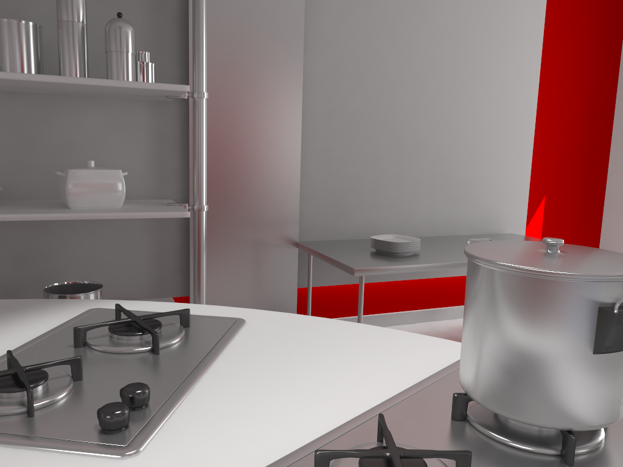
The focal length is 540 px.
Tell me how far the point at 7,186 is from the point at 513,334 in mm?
2529

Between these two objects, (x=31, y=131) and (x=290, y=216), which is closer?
(x=31, y=131)

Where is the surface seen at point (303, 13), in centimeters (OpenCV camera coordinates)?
(-4, -115, 281)

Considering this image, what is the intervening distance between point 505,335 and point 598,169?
14.2ft

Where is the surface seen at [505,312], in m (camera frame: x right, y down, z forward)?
(0.20, 0.08, 0.55)

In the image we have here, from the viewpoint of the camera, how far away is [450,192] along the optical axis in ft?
11.2

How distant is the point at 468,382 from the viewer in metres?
0.61

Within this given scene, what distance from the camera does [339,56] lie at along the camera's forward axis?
118 inches

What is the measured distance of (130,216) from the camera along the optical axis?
84.7 inches

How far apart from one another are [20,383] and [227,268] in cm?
222

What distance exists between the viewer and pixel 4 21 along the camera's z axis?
200 centimetres

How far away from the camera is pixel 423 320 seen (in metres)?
3.85

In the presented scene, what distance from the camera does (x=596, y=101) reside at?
4.18 meters

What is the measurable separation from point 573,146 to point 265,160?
8.63 feet

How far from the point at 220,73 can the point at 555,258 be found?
2393mm

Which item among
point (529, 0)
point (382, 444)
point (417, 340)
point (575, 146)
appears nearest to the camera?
point (382, 444)

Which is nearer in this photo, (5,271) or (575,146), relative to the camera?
(5,271)

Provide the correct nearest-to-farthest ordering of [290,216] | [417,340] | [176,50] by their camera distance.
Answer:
[417,340] → [176,50] → [290,216]

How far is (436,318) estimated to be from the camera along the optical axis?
12.8 ft

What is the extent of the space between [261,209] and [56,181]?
39.5 inches

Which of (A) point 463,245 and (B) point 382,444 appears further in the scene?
(A) point 463,245

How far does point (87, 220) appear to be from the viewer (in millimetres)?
2634

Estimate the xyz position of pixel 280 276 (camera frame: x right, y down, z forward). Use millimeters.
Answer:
(-170, 238, 2992)
